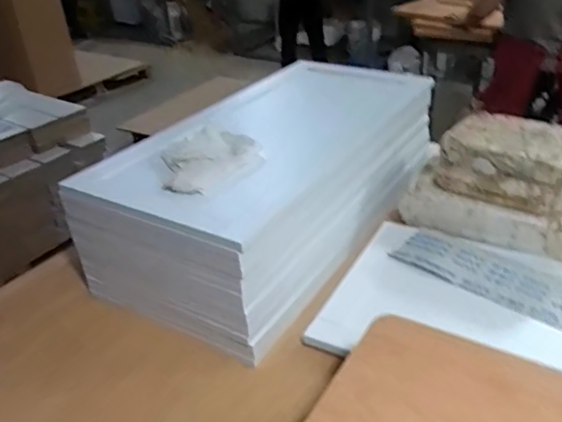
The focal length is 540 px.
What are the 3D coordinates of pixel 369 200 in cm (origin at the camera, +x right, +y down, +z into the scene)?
(17.4, -2.1, 106.1)

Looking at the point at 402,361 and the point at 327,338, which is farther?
the point at 327,338

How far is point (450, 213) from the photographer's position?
100.5 centimetres

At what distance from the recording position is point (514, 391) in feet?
1.776

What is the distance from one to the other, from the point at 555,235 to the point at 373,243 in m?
0.313

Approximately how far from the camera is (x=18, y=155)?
6.978 ft

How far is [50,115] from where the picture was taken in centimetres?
232.4

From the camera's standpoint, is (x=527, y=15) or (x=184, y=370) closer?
(x=184, y=370)

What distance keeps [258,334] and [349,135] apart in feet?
1.348

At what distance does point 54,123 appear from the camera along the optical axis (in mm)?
2240

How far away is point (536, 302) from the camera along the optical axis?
866 mm

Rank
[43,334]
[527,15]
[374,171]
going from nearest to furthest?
[43,334], [374,171], [527,15]

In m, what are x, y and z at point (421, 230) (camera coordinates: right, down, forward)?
(0.269, 0.038, 1.028)

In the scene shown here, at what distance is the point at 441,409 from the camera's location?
54.8 centimetres

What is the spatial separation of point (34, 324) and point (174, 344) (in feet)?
0.812

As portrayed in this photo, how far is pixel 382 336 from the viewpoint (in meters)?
0.622

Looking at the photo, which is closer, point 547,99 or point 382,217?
point 382,217

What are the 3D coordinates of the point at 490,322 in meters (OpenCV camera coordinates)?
(0.331, 0.176, 0.844)

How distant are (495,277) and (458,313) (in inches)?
4.53

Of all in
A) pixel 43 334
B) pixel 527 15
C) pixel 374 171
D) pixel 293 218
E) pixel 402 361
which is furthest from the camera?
pixel 527 15

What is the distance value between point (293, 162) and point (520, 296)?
437 millimetres

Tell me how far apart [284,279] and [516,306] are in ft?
1.248

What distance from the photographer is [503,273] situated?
36.67 inches
